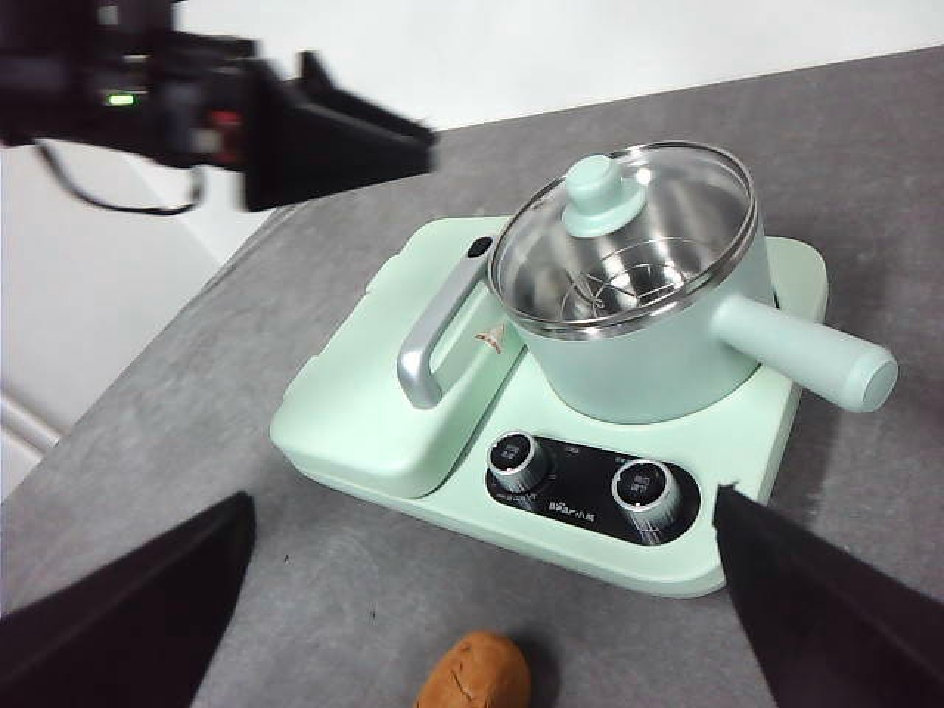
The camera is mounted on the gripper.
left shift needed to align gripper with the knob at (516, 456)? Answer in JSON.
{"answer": false}

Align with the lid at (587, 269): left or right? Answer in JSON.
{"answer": "right"}

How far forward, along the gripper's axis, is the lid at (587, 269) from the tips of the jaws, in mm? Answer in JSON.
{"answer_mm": 291}

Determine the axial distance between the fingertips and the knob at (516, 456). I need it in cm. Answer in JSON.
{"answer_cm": 24.2}

